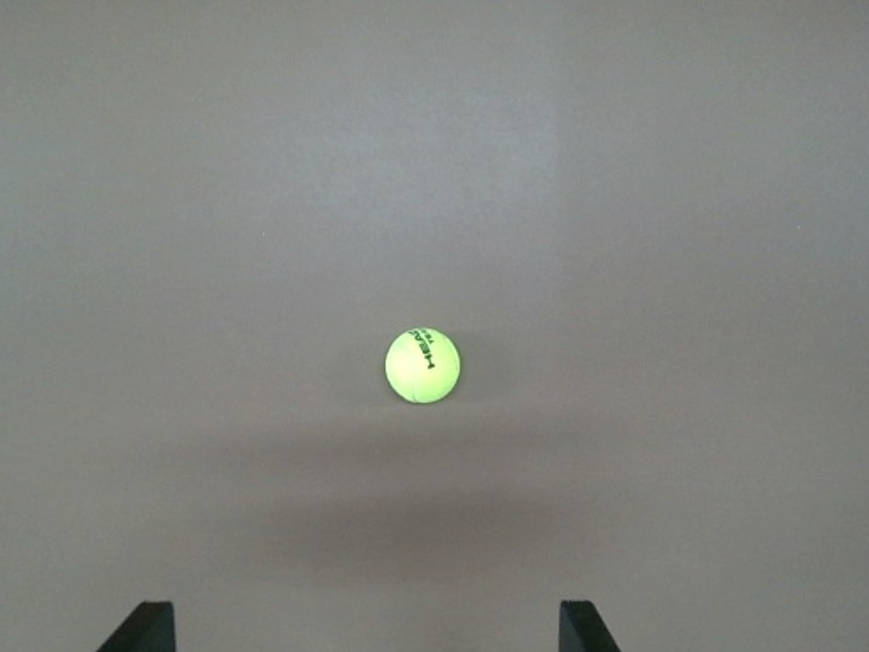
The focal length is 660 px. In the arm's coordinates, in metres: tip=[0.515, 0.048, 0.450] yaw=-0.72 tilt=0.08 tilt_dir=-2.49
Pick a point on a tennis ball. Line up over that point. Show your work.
Tennis ball: at (423, 356)
Spot straight below the gripper: (406, 361)
Gap right in the picture ≈ 0.014 m
Gap up in the picture ≈ 0.005 m
Picture right, in the arm's axes = (cos(yaw), sin(yaw)) = (cos(-0.72), sin(-0.72)) = (0.752, -0.659)
Picture up, in the arm's axes = (-sin(yaw), cos(yaw)) = (0.659, 0.752)
Move = gap right × picture right + gap up × picture up = 0.014 × (0.752, -0.659) + 0.005 × (0.659, 0.752) = (0.014, -0.005) m
New position = tip + move = (0.515, 0.048) + (0.014, -0.005) = (0.529, 0.043) m
Distance to move = √(0.014² + (-0.005)²) = 0.015 m
Lined up already (within 0.02 m)? 0.015 < 0.02, so yes
